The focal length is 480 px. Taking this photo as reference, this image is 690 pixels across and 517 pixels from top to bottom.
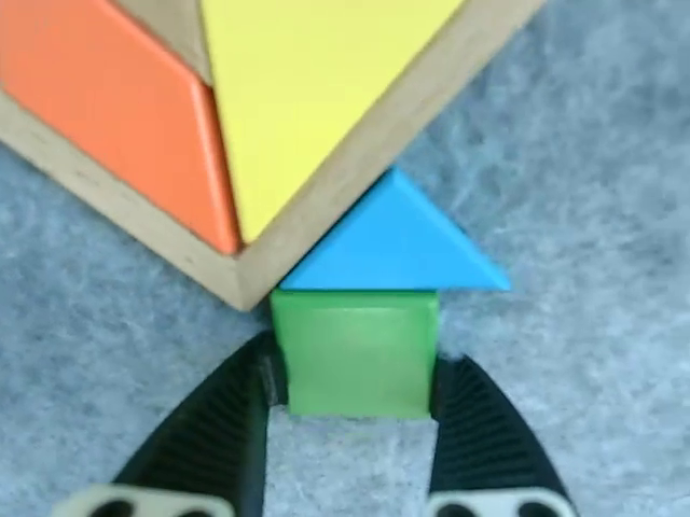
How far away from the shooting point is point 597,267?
0.104m

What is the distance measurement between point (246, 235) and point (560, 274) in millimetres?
67

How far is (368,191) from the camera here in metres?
0.097

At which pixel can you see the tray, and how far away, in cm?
(426, 87), 8.3 cm

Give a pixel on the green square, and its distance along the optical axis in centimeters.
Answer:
(355, 335), 10.8 centimeters

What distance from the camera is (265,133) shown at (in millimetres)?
87

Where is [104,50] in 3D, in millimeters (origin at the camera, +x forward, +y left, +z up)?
(83, 43, 35)

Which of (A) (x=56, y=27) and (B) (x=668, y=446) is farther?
(B) (x=668, y=446)

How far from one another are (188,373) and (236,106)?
71 mm

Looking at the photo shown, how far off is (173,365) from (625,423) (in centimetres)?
11.6

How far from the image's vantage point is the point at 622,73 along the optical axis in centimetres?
8.7

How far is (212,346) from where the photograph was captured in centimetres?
12.0

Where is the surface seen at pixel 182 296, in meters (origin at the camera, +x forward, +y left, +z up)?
(0.114, 0.041, -0.009)

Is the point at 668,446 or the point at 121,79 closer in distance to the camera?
the point at 121,79

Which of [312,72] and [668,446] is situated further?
[668,446]

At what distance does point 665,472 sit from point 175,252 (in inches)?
5.44

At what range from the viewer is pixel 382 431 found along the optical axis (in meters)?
0.130

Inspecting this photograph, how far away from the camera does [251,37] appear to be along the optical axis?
80 millimetres

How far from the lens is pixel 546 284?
4.21 inches
